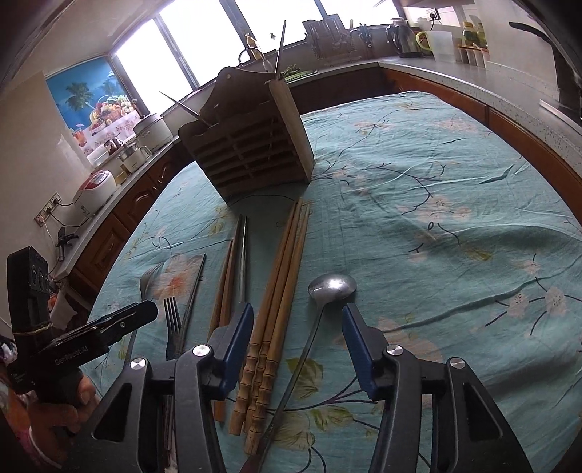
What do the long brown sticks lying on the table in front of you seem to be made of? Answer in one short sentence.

They seem to be made of wood.

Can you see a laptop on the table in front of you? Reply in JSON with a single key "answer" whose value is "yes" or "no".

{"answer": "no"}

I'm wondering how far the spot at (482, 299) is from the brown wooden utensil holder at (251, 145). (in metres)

0.260 m

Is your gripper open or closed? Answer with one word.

Open

